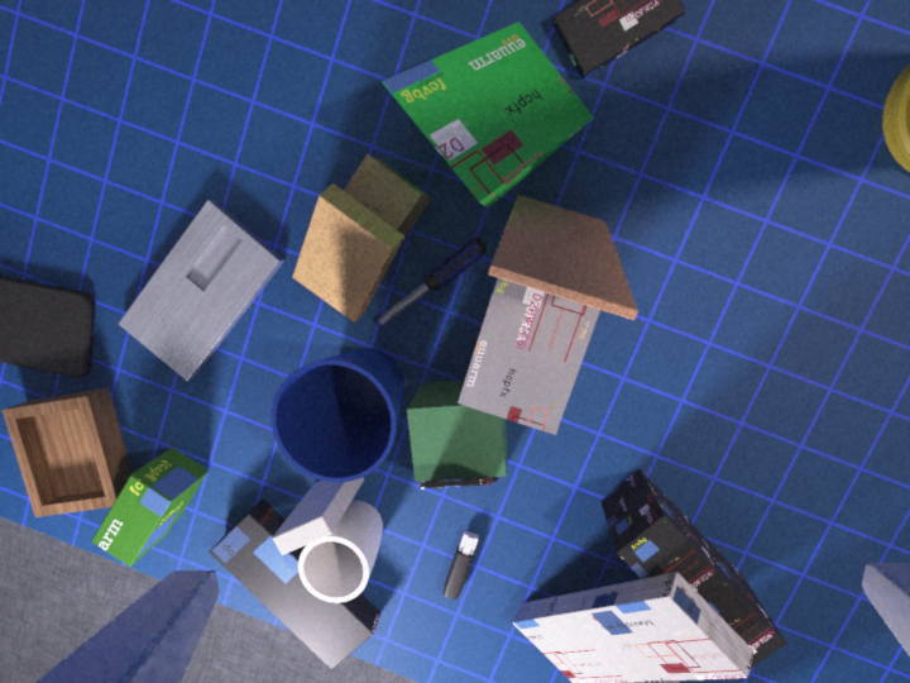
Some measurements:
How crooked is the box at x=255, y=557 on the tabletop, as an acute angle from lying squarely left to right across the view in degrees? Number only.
45

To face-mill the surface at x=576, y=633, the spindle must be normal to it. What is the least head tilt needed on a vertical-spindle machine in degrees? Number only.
37

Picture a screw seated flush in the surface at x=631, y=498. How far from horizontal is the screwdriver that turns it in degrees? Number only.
0

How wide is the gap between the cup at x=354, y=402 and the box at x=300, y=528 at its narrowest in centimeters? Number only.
3

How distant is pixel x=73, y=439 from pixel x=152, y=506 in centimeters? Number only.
11

